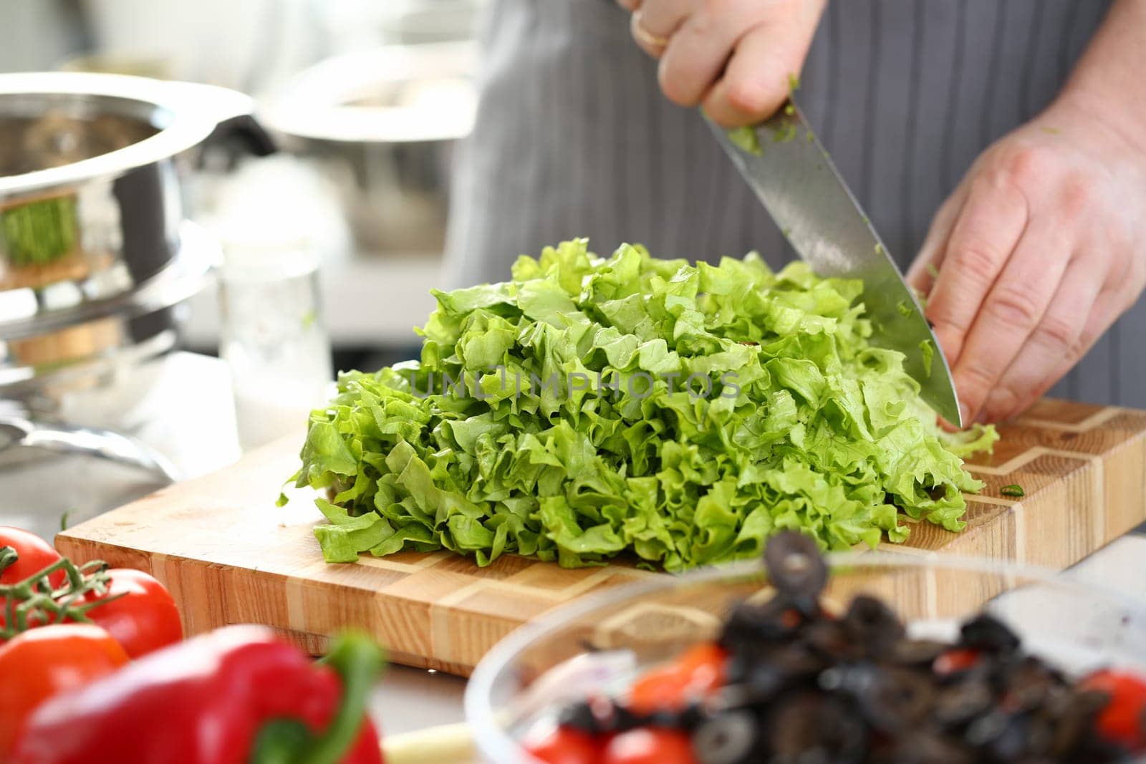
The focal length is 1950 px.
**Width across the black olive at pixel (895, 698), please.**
Approximately 2.0 centimeters.

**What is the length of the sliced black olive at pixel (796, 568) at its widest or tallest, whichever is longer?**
Approximately 2.3 centimeters.

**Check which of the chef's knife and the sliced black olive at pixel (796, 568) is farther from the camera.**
The chef's knife.

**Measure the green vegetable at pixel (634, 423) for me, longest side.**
Approximately 26.1 centimeters.

